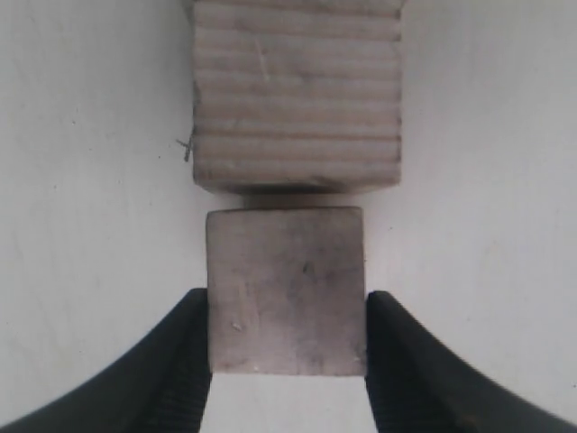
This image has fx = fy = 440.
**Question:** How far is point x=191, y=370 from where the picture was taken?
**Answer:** 3.8in

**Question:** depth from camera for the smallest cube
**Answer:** 4.3in

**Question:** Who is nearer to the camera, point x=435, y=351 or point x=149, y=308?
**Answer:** point x=435, y=351

